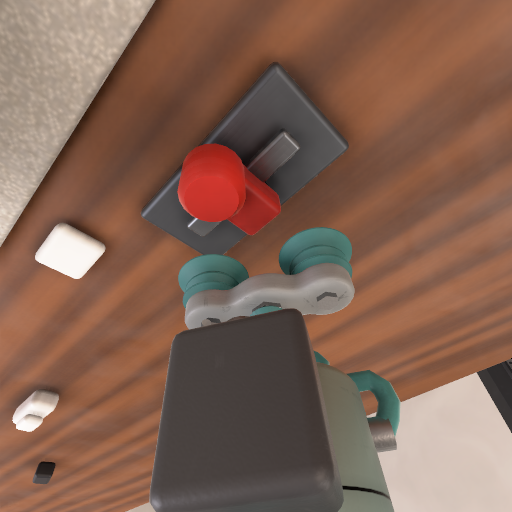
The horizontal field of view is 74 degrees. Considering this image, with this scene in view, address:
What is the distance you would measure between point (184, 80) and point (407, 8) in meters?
0.091

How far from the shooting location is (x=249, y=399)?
6.3 cm

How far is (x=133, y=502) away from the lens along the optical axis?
59.4 centimetres

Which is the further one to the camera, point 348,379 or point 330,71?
point 330,71

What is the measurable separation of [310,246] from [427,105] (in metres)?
0.086

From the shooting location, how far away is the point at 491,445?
4.985 feet

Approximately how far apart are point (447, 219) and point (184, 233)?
154 mm

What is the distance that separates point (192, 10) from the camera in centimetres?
12.5

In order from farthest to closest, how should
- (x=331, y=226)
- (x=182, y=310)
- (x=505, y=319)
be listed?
1. (x=505, y=319)
2. (x=182, y=310)
3. (x=331, y=226)

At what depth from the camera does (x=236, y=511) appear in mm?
57

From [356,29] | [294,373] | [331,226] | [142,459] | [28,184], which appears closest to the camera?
[294,373]

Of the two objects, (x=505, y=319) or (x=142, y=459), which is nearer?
(x=505, y=319)

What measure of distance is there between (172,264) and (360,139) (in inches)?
5.08

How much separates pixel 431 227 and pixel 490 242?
0.046 metres

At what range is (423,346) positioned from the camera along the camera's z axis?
29.5 centimetres

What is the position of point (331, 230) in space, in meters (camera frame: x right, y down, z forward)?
(0.032, -0.011, 0.141)

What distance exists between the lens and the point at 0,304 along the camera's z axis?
8.92 inches

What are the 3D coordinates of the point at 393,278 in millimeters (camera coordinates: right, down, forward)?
(95, 15, 232)

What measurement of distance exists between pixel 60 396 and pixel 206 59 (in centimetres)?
32.4

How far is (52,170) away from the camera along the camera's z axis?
0.164m

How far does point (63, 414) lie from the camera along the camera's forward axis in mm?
344

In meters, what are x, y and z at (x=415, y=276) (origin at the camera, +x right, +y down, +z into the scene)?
(0.110, 0.014, 0.232)

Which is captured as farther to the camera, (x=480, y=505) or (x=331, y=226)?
(x=480, y=505)
